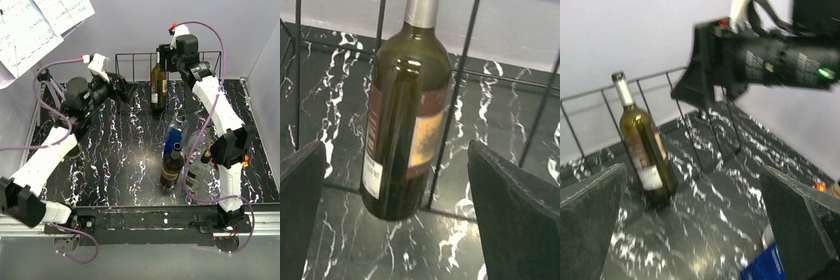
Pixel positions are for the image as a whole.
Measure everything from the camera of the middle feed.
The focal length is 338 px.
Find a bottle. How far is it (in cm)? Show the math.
Position in the image: (403, 110)
Edges: (372, 75), (450, 83)
Apparent size = √((450 − 372)² + (83 − 75)²) = 78 px
Real size ≈ 7.3 cm
Distance from the camera = focal length × real size / apparent size = 338 × 7.3 / 78 = 31.6 cm
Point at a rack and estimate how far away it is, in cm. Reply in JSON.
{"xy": [299, 24], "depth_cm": 34.4}
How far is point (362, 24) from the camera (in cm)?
49.9
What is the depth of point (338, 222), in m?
0.427
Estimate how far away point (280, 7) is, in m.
0.508
